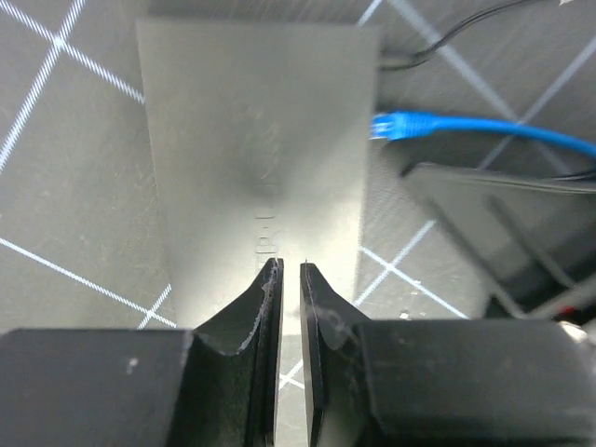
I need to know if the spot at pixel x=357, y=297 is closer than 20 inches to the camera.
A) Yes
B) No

A

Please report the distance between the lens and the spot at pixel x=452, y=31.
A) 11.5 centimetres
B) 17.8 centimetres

B

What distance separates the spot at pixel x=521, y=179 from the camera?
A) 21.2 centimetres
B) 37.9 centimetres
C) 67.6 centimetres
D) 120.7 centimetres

A

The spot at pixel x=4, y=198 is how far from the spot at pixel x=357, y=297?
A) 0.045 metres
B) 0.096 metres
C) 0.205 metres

C

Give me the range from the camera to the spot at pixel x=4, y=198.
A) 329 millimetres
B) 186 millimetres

B

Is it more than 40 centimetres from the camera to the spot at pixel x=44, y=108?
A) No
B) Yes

A

